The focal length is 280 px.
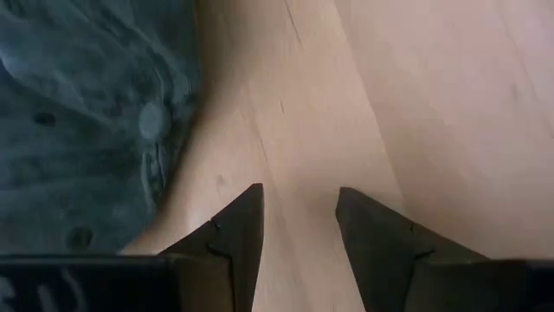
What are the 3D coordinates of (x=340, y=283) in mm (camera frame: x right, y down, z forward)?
(22, 44, 95)

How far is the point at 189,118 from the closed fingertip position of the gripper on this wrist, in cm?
5.9

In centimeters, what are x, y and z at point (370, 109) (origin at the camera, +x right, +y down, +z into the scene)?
(3.0, -1.5, 8.9)

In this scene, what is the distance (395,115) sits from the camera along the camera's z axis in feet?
0.288

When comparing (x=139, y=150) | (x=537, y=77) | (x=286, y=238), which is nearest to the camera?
(x=537, y=77)

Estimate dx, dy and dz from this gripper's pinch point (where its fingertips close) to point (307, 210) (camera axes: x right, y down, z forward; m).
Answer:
(0.000, 0.000, -0.012)

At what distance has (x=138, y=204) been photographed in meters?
0.128

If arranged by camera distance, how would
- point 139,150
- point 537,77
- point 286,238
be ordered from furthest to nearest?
point 139,150
point 286,238
point 537,77

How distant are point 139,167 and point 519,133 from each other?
0.455ft

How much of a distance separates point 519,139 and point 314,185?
5.9 cm

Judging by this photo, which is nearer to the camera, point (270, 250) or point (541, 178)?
point (541, 178)

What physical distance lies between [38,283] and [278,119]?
8.0 centimetres

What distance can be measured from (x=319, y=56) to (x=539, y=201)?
76 mm

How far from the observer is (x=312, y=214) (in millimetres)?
97

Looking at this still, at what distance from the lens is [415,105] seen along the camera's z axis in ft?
0.281

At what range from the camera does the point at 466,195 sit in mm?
80

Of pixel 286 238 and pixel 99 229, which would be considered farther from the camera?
pixel 99 229

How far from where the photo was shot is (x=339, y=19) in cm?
9.2

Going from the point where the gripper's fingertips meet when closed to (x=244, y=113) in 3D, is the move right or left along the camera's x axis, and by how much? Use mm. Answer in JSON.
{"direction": "left", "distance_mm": 23}

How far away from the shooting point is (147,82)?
11.0 centimetres

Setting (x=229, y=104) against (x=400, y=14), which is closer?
(x=400, y=14)

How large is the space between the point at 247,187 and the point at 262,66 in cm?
4.6

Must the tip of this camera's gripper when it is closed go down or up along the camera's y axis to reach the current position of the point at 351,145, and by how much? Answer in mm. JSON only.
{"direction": "up", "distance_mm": 22}

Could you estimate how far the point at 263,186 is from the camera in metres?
0.106

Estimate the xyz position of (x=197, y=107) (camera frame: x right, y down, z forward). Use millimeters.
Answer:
(-33, -20, 117)

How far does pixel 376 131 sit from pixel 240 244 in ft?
0.178

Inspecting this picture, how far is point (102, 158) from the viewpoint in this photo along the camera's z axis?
12.2 cm
